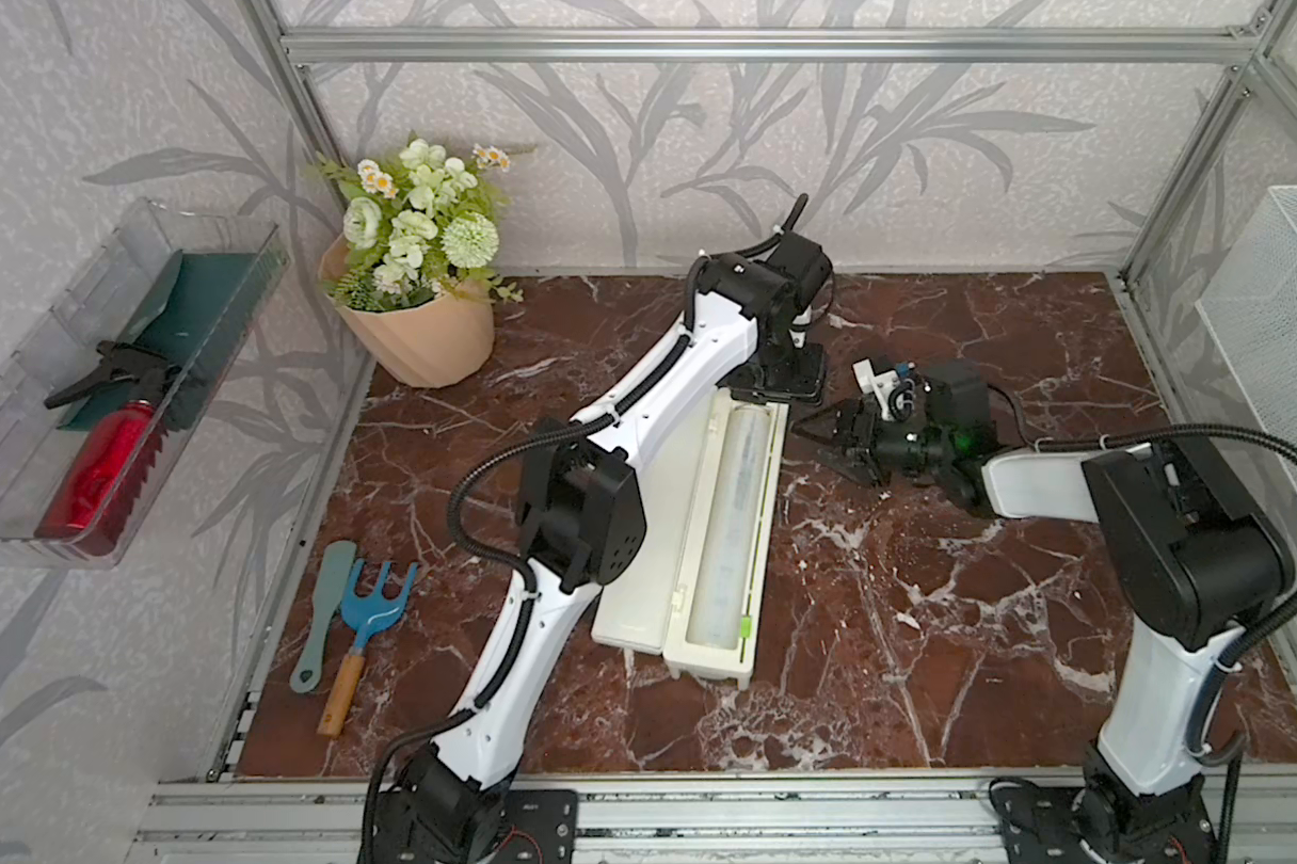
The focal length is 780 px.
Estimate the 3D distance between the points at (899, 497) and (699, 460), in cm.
26.4
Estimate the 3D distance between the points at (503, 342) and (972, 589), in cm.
71.7
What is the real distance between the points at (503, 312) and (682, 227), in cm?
30.2
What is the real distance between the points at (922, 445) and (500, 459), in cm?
47.6
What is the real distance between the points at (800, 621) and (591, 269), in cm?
65.2
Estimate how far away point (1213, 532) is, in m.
0.537
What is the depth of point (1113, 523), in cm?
55.4
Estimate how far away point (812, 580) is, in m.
0.921
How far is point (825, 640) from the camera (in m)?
0.872
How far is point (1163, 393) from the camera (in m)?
1.115
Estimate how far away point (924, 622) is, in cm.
88.7
